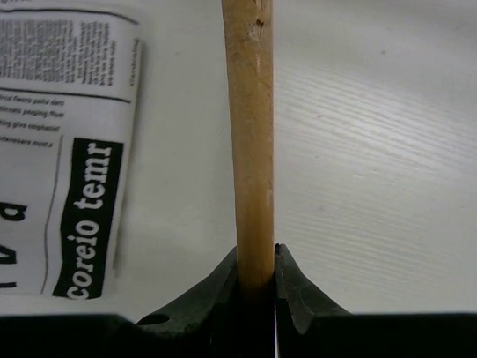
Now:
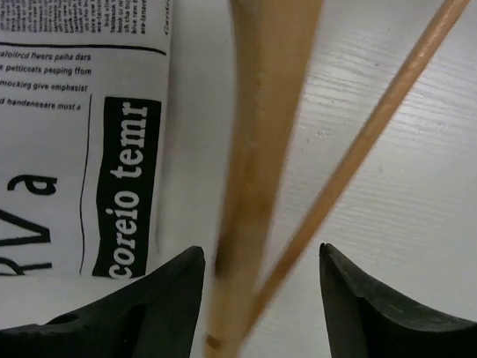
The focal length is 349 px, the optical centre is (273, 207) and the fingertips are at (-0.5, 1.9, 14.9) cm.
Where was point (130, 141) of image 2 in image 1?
[93, 177]
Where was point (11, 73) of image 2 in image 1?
out of view
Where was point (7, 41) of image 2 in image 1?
out of view
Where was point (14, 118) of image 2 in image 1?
out of view
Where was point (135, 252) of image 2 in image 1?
[93, 275]
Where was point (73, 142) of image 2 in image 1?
[43, 175]
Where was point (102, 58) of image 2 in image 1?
[74, 104]
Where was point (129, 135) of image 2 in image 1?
[93, 171]
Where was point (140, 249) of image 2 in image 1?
[97, 272]
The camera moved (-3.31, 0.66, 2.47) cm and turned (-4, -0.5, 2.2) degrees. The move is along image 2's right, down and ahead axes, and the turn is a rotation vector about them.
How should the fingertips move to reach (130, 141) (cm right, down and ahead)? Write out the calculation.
Same point in image 1: (93, 177)
Lens distortion: small
Without the rotation = (93, 177) rotated by (4, 0.5, -2.2) degrees = (94, 159)
Shift in x = 94 - 130 = -36 px
Pixels from centre = 94 - 273 = -179 px
Depth = (focal length * move right - pixels from centre * move ahead) / shift = (349 * (-3.31) - (-179) * 2.47) / (-36) = (-1155.19 - (-442.13)) / (-36) = -713.06 / (-36) = 19.8 cm
Right of the camera = (x - centre x) * depth / focal length = (130 - 273) * 19.8 / 349 = -8.1 cm
Down from the camera = (y - centre y) * depth / focal length = (141 - 207) * 19.8 / 349 = -3.7 cm
Offset = (right, down, depth) - fingertips = (-8.1, -3.7, 19.8) - (-0.5, 1.9, 14.9) = (-7.6, -5.6, 4.9) cm
Between the fingers? no
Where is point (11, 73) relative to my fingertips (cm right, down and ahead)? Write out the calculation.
Same point in image 1: out of view, so can't triangulate
Depth ≈ 20.1 cm
Right of the camera ≈ -15.3 cm
Down from the camera ≈ -7.8 cm
Offset = (right, down, depth) - fingertips = (-15.3, -7.8, 20.1) - (-0.5, 1.9, 14.9) = (-14.8, -9.7, 5.2) cm
Between the fingers? no
